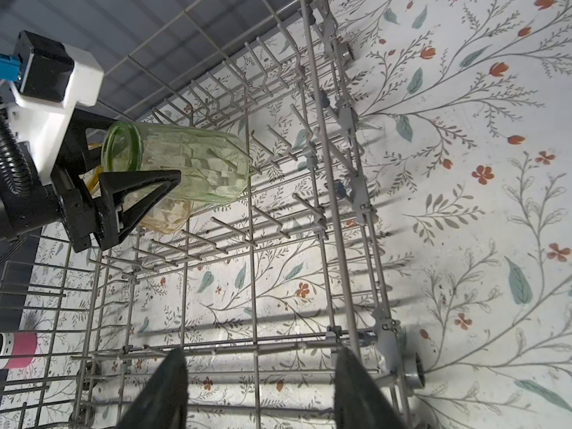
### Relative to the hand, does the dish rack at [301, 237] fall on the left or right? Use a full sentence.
In the photo, the dish rack at [301, 237] is found to the right of the gripper.

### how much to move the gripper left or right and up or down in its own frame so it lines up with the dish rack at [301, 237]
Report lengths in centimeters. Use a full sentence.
In the gripper's frame, pointing the fingers straight at the dish rack at [301, 237] calls for a shift of 5.2 centimeters to the right and 14.3 centimeters down.

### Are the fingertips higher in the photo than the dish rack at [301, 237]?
No.

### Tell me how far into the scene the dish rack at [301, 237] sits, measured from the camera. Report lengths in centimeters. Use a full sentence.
From where the picture was taken, the dish rack at [301, 237] is about 38.5 centimeters away.

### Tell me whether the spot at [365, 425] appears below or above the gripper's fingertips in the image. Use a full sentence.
The spot at [365, 425] appears below the gripper's fingertips in the image.

